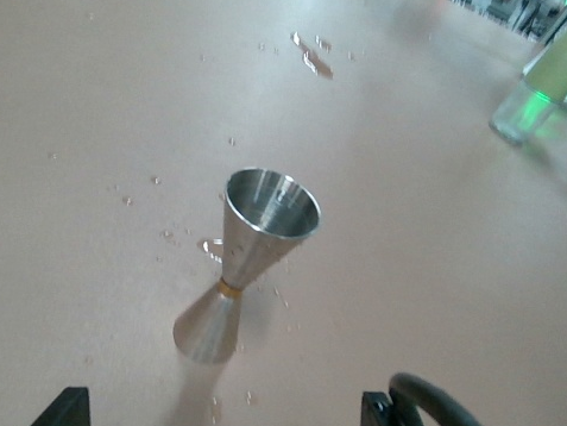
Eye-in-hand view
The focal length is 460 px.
Input: Give the range difference of the point at (347, 20) relative to the point at (146, 82). Report lengths in m.
Output: 0.499
Input: depth of the point at (467, 213)
Report lengths in m.
Output: 0.552
Input: The point at (359, 131) further away than the point at (23, 225)? (yes/no)
Output: yes
Input: How far does the camera sit from the point at (39, 225)? Report lengths in m.
Output: 0.297
Input: Distance of the point at (351, 358) from the lens? Report lengths in m.
Output: 0.320
